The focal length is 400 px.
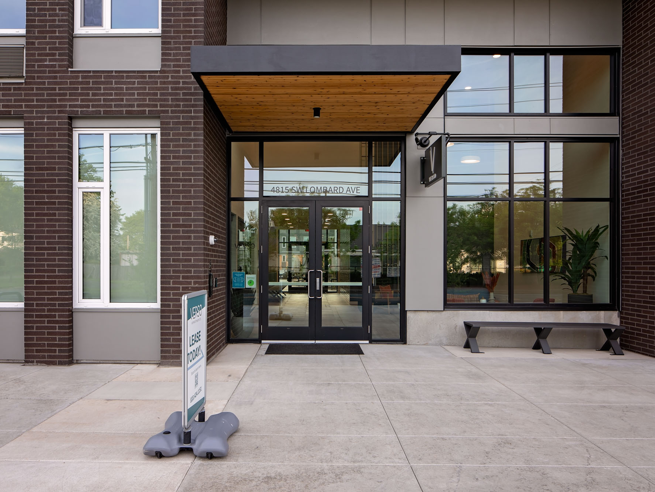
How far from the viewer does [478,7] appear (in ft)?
25.5

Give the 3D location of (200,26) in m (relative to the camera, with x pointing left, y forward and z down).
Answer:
(1.97, 6.23, -3.40)

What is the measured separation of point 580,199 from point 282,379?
21.9ft

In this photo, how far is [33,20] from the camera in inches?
248

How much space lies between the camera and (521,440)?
3724 millimetres

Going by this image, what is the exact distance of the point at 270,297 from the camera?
7.90 meters

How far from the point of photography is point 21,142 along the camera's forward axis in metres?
6.56

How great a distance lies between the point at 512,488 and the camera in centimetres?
294

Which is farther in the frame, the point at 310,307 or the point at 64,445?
the point at 310,307

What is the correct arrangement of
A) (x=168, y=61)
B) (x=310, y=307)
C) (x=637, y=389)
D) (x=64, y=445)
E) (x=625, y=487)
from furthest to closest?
(x=310, y=307), (x=168, y=61), (x=637, y=389), (x=64, y=445), (x=625, y=487)

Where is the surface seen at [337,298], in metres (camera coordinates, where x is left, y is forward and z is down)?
(-0.19, 7.88, 1.04)

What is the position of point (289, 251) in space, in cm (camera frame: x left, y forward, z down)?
(74, 791, 12)

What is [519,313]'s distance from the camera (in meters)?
7.74

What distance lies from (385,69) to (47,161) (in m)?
5.32

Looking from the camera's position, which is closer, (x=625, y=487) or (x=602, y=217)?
(x=625, y=487)

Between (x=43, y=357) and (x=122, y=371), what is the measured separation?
142cm

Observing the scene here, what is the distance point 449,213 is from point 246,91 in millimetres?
4449

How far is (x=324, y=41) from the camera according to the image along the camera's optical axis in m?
7.74

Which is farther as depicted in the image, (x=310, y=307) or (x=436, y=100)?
(x=310, y=307)

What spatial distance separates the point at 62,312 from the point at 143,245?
5.09ft

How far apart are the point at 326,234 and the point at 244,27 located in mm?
4296

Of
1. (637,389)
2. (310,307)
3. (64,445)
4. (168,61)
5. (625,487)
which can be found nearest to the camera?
(625,487)

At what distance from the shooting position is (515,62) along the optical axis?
800 centimetres
